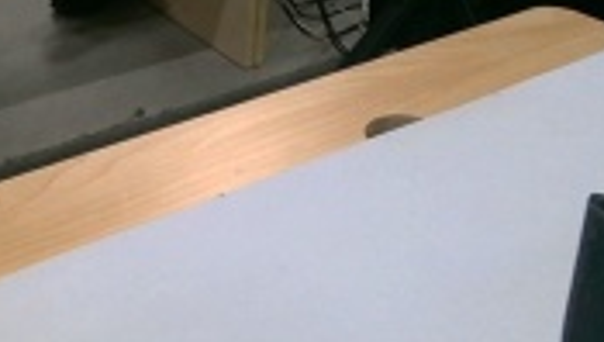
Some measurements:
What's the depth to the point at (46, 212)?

38.5 cm

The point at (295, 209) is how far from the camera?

37.6 cm

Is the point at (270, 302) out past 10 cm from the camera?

yep

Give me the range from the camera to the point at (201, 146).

45.0 cm

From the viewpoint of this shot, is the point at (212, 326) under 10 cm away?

nope

